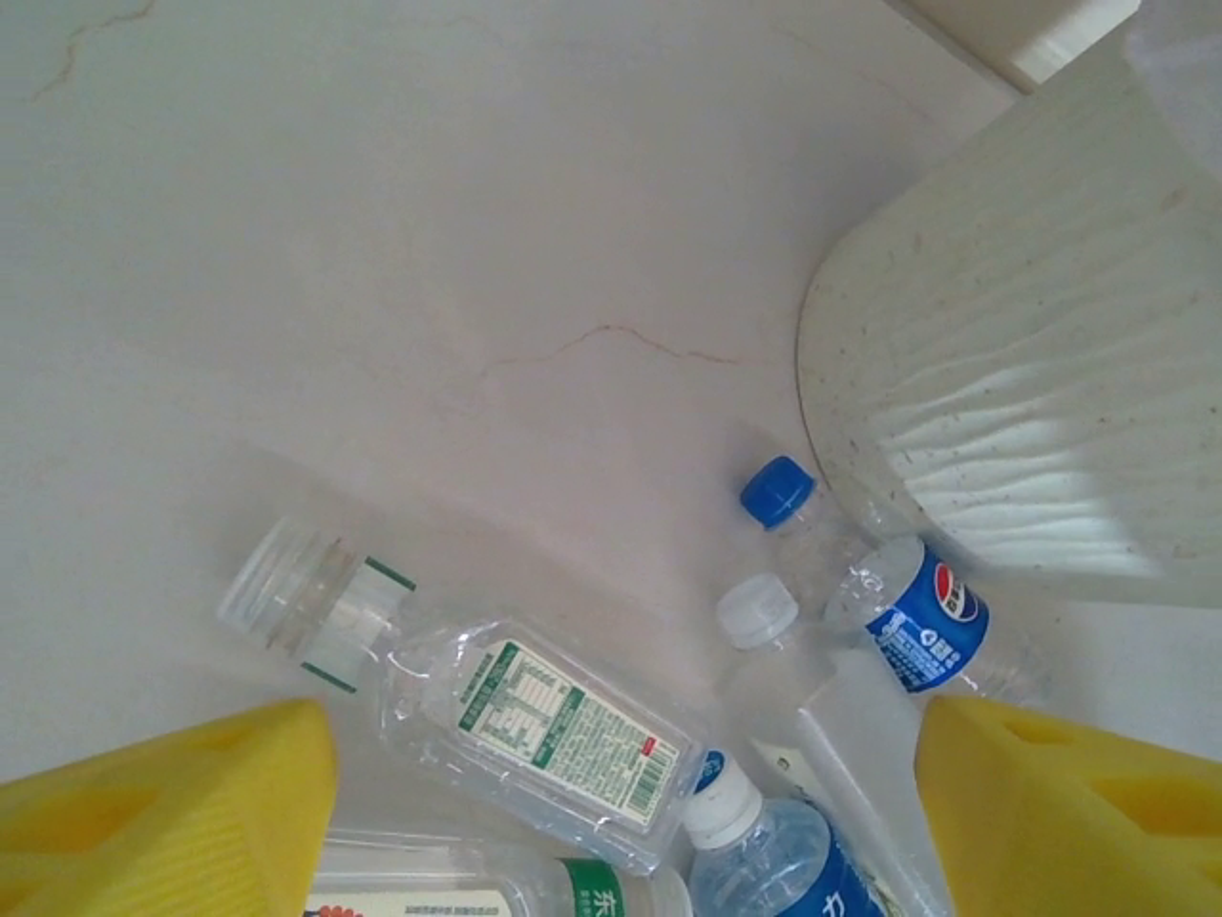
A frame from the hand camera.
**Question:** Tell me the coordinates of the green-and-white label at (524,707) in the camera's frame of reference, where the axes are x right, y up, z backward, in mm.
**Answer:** (-27, -77, -231)

